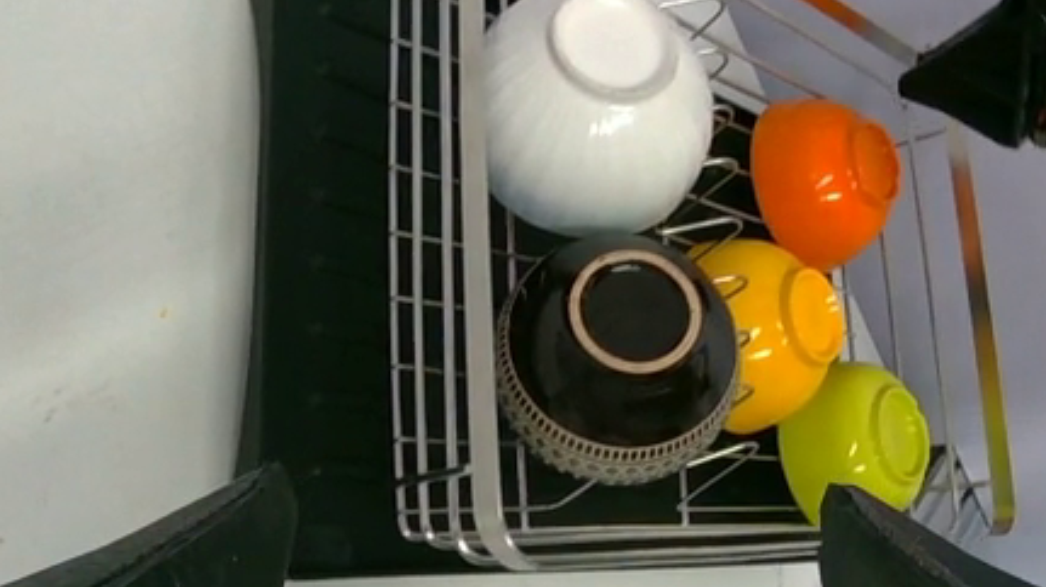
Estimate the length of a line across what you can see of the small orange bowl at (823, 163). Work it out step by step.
Real span ≈ 9.5 cm
Edges: (753, 149), (887, 216)
Apparent span = √((887 − 753)² + (216 − 149)²) = 150 px
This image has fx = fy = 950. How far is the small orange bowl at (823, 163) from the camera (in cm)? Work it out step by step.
Depth = focal length × real span / apparent span = 950 × 9.5 / 150 = 60.2 cm
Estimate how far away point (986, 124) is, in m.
0.48
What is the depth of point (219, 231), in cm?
40.9
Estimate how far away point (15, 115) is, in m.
0.36
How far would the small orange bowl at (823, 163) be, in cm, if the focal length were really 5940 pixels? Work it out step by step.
Depth = focal length × real span / apparent span = 5940 × 9.5 / 150 = 376.2 cm
